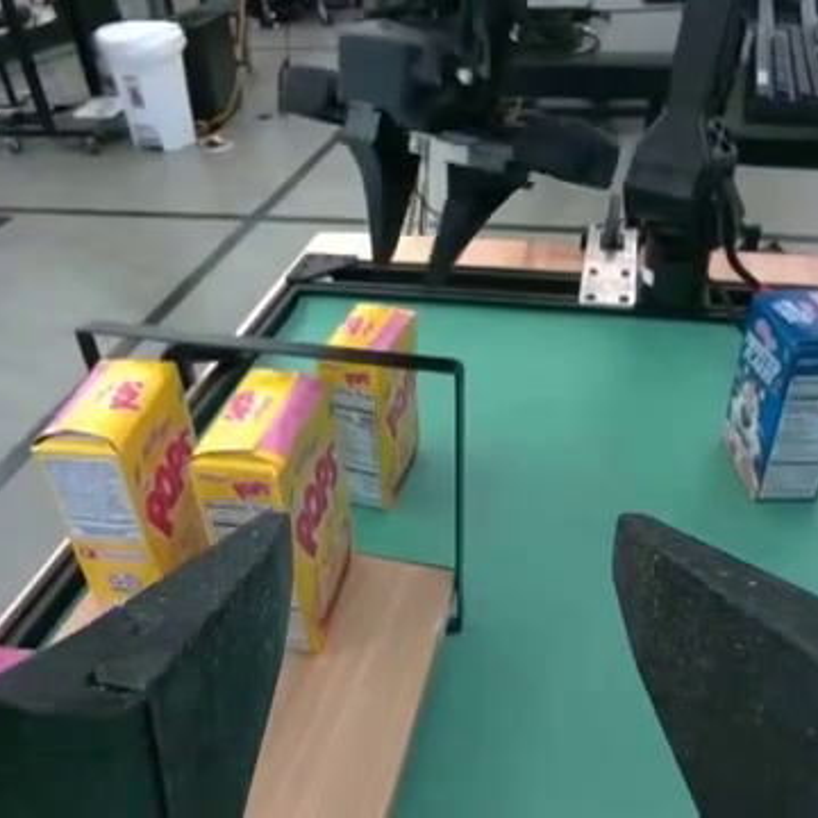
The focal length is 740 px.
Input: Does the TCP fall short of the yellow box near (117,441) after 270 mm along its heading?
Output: no
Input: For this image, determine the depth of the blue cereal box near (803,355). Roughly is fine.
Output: 425 mm
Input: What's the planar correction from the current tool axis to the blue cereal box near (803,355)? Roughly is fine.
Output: right 230 mm / down 57 mm
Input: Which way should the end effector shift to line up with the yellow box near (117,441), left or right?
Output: left
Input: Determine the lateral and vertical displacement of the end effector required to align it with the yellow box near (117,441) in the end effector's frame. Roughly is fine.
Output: left 127 mm / down 63 mm
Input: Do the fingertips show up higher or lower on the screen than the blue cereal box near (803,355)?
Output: lower
